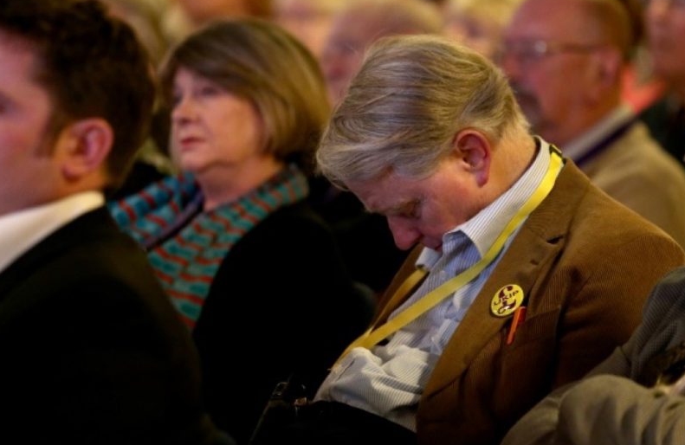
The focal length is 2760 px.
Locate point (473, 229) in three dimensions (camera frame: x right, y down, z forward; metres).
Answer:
(0.27, 0.02, 5.64)

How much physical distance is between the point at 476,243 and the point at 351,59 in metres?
4.56

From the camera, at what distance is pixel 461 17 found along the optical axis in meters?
12.1

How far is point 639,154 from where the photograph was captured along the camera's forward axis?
27.4ft

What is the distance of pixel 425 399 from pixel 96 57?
3.69 feet

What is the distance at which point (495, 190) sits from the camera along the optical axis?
18.7ft

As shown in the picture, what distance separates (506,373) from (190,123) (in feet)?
7.93

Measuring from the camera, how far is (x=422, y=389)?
553 cm

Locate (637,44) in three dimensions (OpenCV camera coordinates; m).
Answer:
(1.43, -0.86, 13.37)

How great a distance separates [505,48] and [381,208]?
382cm

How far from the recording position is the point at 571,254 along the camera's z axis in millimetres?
5389

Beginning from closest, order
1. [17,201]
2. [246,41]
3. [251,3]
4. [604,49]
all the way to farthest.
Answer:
[17,201] → [246,41] → [604,49] → [251,3]

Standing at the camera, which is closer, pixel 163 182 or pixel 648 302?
pixel 648 302

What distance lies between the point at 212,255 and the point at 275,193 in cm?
29

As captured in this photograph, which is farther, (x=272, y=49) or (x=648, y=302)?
(x=272, y=49)

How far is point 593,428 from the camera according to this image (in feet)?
14.5

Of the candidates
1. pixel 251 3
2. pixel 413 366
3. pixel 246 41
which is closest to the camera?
pixel 413 366

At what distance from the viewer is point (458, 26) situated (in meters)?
12.1

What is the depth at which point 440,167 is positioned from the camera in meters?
5.60

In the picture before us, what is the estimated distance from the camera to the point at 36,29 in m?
4.55

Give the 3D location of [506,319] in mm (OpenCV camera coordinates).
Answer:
(320, 190, 5391)

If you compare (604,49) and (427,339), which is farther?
(604,49)

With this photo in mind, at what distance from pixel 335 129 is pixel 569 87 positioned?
3570mm
